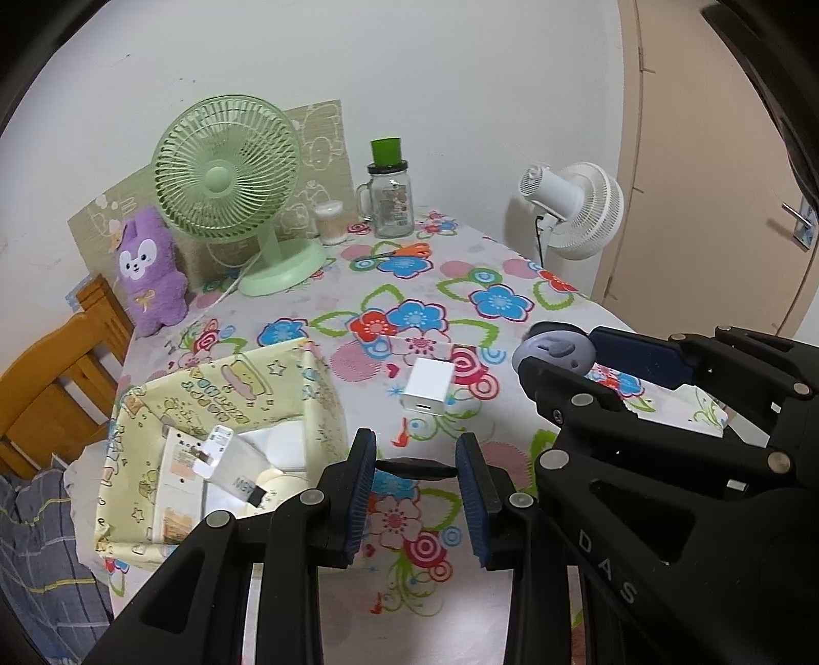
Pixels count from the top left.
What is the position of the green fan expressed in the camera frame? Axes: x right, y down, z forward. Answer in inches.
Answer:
[-8.8, -9.2, 10.8]
